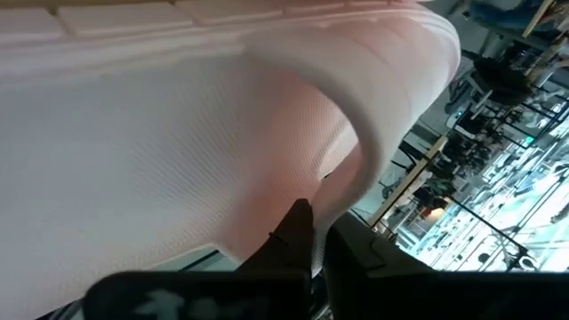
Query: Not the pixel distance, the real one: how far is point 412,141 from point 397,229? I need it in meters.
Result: I'd say 0.829 meters.
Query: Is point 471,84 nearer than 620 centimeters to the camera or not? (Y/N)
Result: Y
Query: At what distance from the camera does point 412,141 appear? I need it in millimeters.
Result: Its depth is about 2696 millimeters.
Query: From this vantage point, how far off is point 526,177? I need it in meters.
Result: 3.127 meters from the camera.
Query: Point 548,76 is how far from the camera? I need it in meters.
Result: I'd say 3.083 meters.
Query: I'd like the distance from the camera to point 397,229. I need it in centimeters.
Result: Somewhere near 258.8 centimeters.
